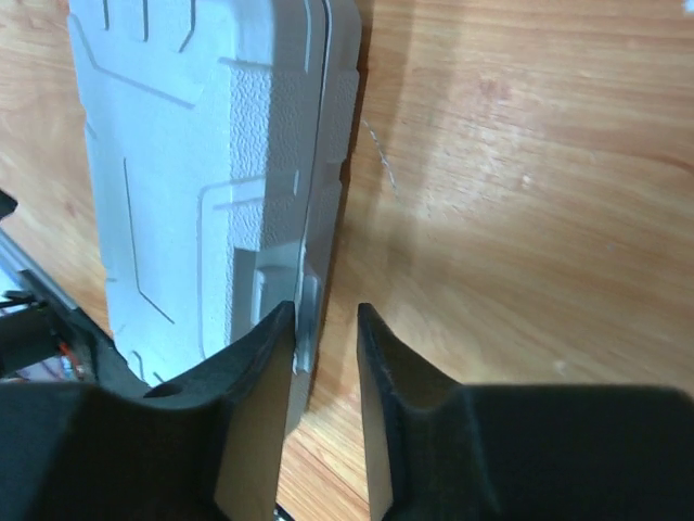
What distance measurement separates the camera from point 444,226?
13.7cm

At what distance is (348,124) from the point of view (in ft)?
0.455

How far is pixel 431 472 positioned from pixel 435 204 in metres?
0.096

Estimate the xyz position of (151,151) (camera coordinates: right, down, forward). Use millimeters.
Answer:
(-68, -38, 148)

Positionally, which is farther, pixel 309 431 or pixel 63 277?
pixel 63 277

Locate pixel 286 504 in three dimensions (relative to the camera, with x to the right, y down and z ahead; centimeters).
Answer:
(-3.6, 15.4, 26.2)

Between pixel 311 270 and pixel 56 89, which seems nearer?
pixel 311 270

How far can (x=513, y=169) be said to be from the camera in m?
0.118

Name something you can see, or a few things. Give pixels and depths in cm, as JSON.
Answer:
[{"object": "case", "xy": [184, 163], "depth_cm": 13.6}]

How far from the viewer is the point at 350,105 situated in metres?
0.136

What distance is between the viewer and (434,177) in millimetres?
134

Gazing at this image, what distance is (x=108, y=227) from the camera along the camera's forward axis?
0.195m

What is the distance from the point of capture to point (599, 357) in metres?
0.117

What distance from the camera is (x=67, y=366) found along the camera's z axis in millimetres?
482

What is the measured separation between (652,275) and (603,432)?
93mm

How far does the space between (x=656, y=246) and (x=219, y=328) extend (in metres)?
0.134

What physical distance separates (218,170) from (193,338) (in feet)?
0.248

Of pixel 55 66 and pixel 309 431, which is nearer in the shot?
pixel 309 431
